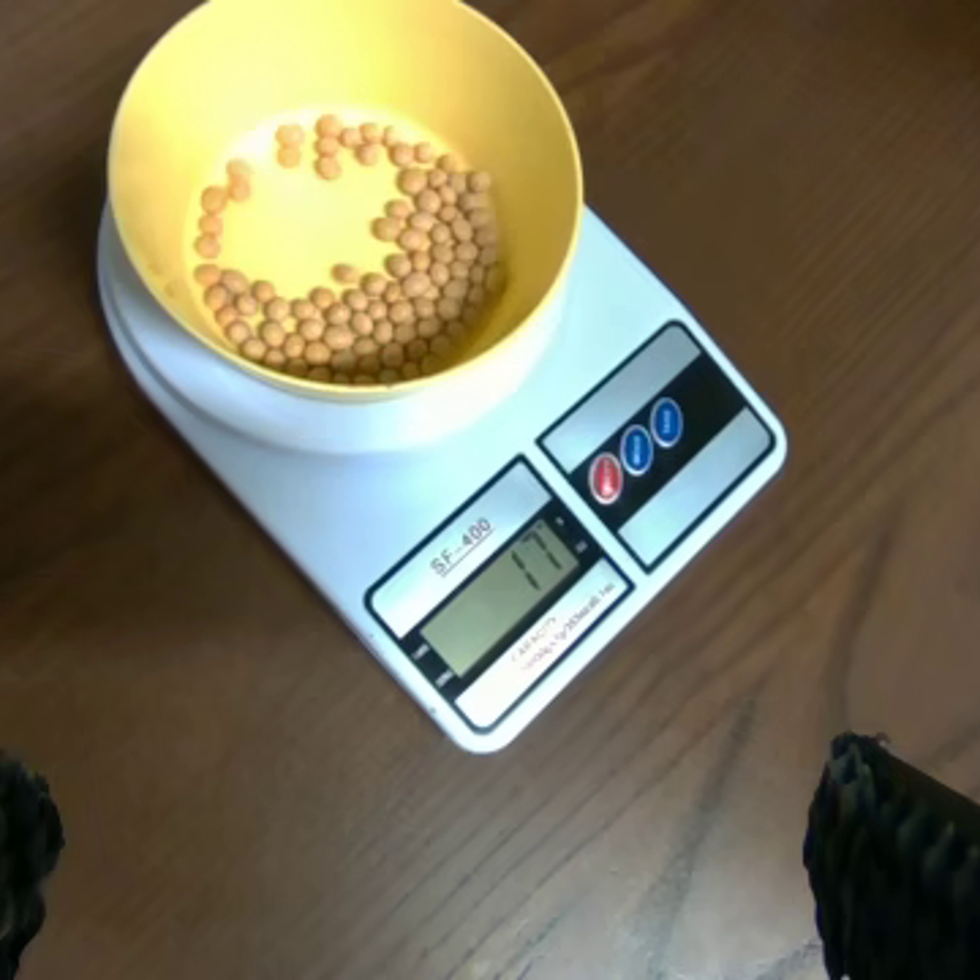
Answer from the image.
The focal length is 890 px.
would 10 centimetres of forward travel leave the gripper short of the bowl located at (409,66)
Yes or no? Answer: yes
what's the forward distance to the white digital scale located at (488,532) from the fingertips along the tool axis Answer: about 16 centimetres
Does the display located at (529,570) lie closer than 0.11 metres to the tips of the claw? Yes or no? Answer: no
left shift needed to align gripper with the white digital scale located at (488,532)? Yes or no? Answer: no
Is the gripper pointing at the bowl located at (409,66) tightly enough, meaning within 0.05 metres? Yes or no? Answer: no
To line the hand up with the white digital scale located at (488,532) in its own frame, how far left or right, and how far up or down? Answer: 2 centimetres right and 6 centimetres down
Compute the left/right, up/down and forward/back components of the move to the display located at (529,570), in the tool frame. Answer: 3 centimetres right, 7 centimetres down and 16 centimetres forward
